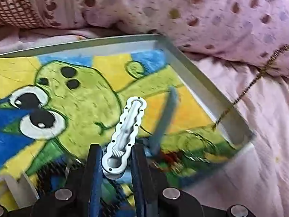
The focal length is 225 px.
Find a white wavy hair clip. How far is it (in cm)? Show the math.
Position in the image: (127, 128)
Opposite edges: (112, 134), (135, 141)
Size in the image = sqrt((135 - 112)^2 + (141 - 134)^2) = 24 px
Real size: about 1.4 cm
Depth = focal length * real size / size in the image = 225 * 1.4 / 24 = 13.1 cm
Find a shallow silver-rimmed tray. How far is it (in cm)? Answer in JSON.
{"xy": [207, 81], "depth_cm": 32.7}
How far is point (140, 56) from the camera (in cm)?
38.1
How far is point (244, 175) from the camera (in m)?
0.247
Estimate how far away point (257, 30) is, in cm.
35.4
